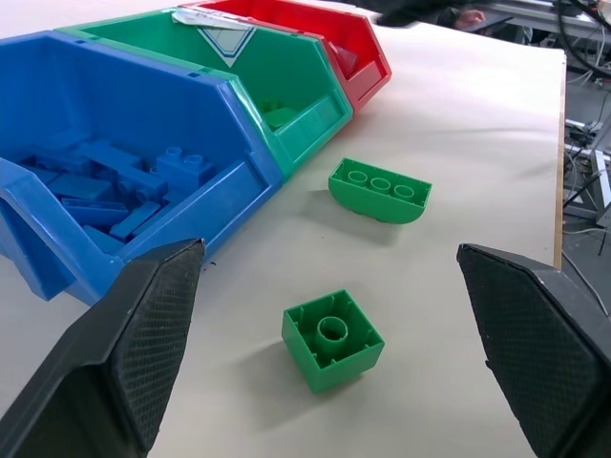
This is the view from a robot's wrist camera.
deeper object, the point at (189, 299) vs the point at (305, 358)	The point at (305, 358).
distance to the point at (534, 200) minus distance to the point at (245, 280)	8.2 centimeters.
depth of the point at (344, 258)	22.3 centimeters.
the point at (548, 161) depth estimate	33.5 centimeters.
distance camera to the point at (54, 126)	24.4 centimeters.
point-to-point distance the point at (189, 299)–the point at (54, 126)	22.2 centimeters.
